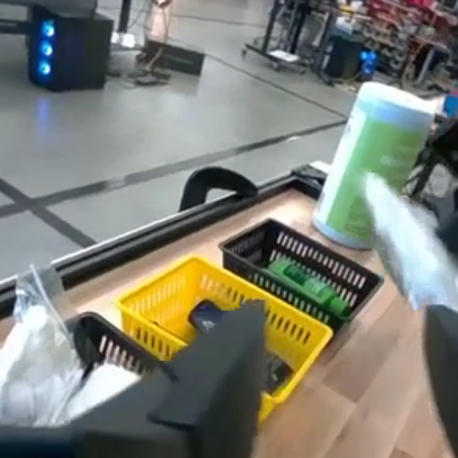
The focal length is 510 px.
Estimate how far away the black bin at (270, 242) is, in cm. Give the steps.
True size: about 16.0 cm
Edge pixels: (239, 235), (362, 307)
Size in the image = sqrt((362 - 239)^2 + (307 - 235)^2) = 143 px
Distance = focal length * true size / size in the image = 510 * 16.0 / 143 = 57.1 cm
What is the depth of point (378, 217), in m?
0.31
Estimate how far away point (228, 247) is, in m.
0.54
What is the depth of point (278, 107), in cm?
474.8
